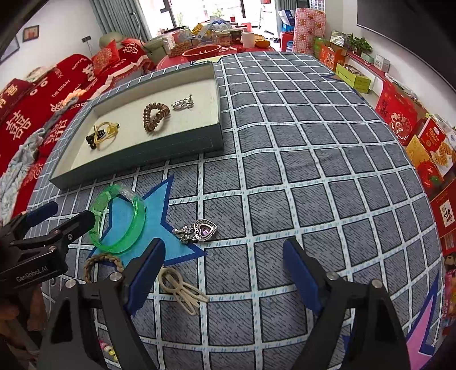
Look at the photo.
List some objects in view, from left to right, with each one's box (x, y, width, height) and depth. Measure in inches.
shallow rectangular box: [50, 62, 173, 128], 8.2 in
brown braided hair tie: [83, 253, 41, 30], 5.4 in
green plastic bracelet: [89, 184, 57, 70], 6.7 in
brown braided hair tie: [143, 102, 27, 30], 8.1 in
silver hair clip: [172, 219, 45, 25], 5.6 in
silver hair clip: [172, 94, 22, 17], 9.1 in
red plastic basin: [182, 44, 39, 17], 26.0 in
silver heart pendant: [194, 219, 23, 23], 5.6 in

